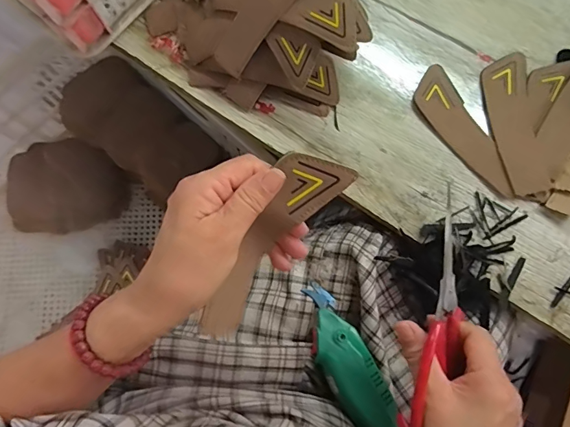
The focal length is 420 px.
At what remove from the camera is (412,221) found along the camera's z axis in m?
0.42

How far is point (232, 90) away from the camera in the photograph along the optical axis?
449 mm

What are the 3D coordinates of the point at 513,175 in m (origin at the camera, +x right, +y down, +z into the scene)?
(0.234, -0.039, 0.426)

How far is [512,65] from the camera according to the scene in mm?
452

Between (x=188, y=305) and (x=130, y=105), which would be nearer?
(x=188, y=305)

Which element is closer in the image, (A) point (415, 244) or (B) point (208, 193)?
(B) point (208, 193)

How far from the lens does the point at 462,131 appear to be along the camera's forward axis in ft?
1.45

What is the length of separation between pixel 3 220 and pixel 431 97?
758 mm

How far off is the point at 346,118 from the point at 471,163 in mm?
139

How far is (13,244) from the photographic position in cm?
78.4

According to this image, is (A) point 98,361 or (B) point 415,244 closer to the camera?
(A) point 98,361

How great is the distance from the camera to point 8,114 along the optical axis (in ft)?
2.32

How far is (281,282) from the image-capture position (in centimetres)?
43.5

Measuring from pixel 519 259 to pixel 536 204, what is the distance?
0.06m

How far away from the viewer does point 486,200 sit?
0.43m

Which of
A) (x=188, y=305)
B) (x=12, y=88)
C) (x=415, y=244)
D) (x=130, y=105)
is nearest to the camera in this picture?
(x=188, y=305)

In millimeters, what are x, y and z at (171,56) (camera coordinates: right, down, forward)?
(-127, -176, 477)

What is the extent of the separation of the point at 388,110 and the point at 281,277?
0.21 m

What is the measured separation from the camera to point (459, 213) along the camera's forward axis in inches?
16.70

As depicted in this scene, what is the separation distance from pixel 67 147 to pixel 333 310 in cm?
58.8

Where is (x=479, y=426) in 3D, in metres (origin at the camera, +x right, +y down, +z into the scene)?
(0.126, 0.138, 0.271)

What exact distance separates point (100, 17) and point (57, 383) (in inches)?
14.80

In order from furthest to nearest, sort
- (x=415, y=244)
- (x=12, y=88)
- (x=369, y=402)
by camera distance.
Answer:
(x=12, y=88), (x=415, y=244), (x=369, y=402)
